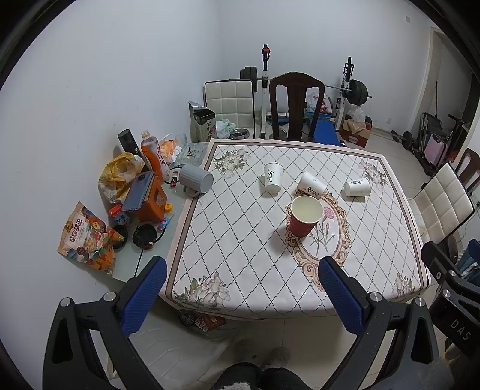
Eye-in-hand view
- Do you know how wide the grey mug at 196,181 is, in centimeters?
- Around 12.2 centimeters.
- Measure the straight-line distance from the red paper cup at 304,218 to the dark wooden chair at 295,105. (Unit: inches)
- Around 42.9 inches.
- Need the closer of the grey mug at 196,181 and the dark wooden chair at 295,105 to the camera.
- The grey mug.
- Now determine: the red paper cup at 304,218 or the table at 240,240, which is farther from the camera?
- The table.
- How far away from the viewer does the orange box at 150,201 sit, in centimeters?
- Around 50.4 centimeters.
